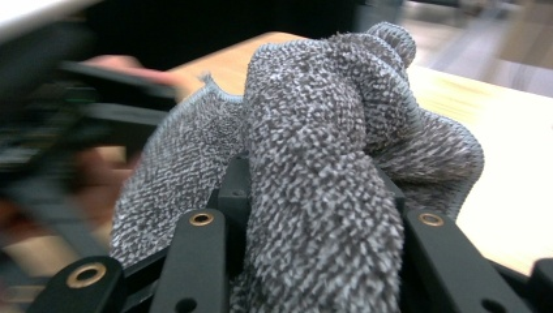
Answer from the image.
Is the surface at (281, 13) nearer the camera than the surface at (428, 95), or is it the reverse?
surface at (428, 95)
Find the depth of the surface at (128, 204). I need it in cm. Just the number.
10.2
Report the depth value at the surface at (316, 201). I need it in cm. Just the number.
6.6
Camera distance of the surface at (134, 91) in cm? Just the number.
13.3
